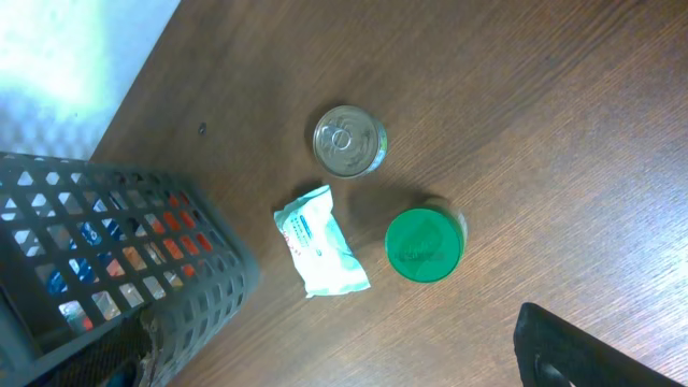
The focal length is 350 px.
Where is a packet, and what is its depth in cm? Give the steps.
Pixel: (328, 267)
Opposite edges: (299, 198), (339, 293)
Apparent size = √((339 - 299)² + (293 - 198)²) = 103 px
Physical size ≈ 11.6 cm
Distance from the camera = focal length · physical size / apparent size = 350 · 11.6 / 103 = 39.4 cm
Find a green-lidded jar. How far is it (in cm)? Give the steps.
Pixel: (426, 237)
Opposite edges: (412, 209), (444, 277)
Apparent size = √((444 - 412)² + (277 - 209)²) = 75 px
Physical size ≈ 6.3 cm
Distance from the camera = focal length · physical size / apparent size = 350 · 6.3 / 75 = 29.4 cm
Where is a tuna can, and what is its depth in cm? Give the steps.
Pixel: (349, 135)
Opposite edges: (323, 116), (374, 168)
Apparent size = √((374 - 323)² + (168 - 116)²) = 73 px
Physical size ≈ 7.8 cm
Distance from the camera = focal length · physical size / apparent size = 350 · 7.8 / 73 = 37.4 cm
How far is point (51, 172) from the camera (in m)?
0.33
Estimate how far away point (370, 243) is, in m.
0.40
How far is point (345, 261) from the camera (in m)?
0.38
